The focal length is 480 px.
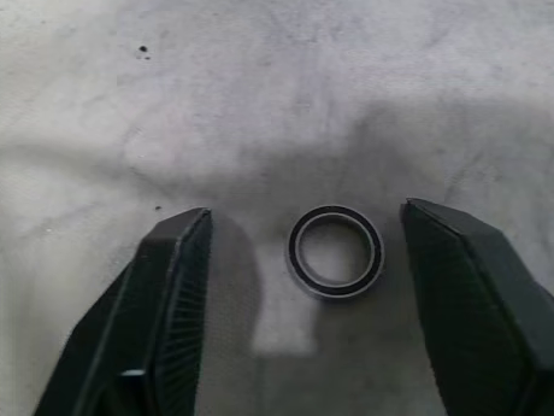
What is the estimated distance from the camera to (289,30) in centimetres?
12.3

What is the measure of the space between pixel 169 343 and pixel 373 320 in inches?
1.72

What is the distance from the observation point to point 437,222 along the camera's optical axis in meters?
0.090

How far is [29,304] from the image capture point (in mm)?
94

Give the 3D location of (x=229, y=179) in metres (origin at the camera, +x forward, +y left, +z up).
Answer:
(0.107, 0.011, 0.007)

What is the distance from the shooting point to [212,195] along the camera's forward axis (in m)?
0.105

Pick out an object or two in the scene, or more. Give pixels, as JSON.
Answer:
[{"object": "small dark ring", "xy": [335, 248]}]

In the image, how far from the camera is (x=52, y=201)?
10.4 cm

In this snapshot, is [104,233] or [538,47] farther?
[538,47]

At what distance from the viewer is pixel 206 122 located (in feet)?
0.370

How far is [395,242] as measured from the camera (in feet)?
0.336

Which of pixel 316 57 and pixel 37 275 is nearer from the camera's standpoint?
pixel 37 275

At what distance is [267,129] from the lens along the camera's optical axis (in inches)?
4.41

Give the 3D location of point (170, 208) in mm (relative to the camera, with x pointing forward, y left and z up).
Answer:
(103, 23, 0)

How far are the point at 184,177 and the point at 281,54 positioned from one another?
0.041 metres

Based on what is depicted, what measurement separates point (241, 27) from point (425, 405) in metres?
0.098

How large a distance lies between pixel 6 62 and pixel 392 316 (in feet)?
0.369
